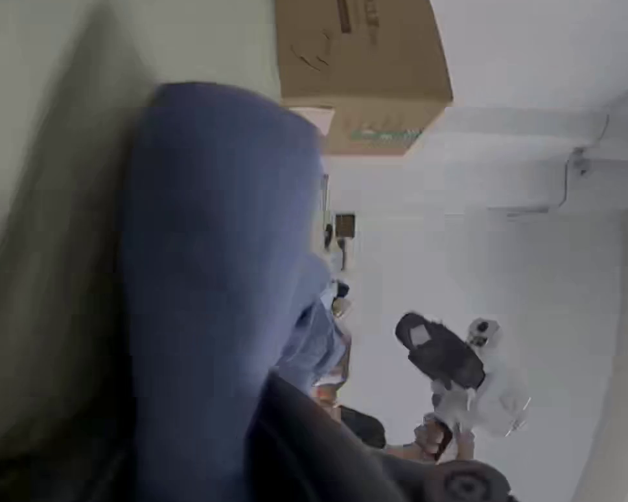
<question>Which is the more faraway one, the point at 462,17 or the point at 189,403?</question>
<answer>point at 462,17</answer>
<question>Checking: how far is the point at 80,127 from my camera right now in cm?</question>
<answer>8.1</answer>
<question>Estimate the distance between the camera and the point at 465,53. Use cm.</question>
<answer>162.0</answer>
